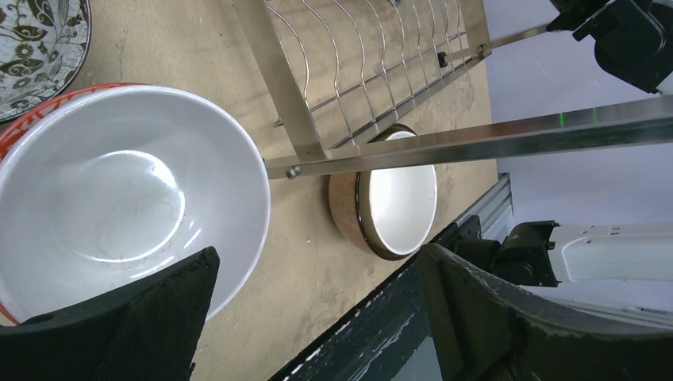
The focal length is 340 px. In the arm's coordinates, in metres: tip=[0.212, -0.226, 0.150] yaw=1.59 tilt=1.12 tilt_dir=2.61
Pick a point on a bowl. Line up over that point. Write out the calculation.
Bowl: at (134, 182)
Where the gripper would land: (256, 243)
Gap right in the picture ≈ -0.050 m
Gap up in the picture ≈ 0.032 m
Picture right, in the arm's axes = (cos(yaw), sin(yaw)) = (cos(1.59), sin(1.59)) = (-0.019, 1.000)
Picture up, in the arm's axes = (-sin(yaw), cos(yaw)) = (-1.000, -0.019)
Move = gap right · picture right + gap up · picture up = -0.050 · (-0.019, 1.000) + 0.032 · (-1.000, -0.019) = (-0.031, -0.051) m
Target = tip + move = (0.212, -0.226) + (-0.031, -0.051) = (0.181, -0.277) m
Length of the move = √((-0.031)² + (-0.051)²) = 0.060 m
Lined up before the move (within 0.02 m)? 0.060 ≥ 0.02, so no
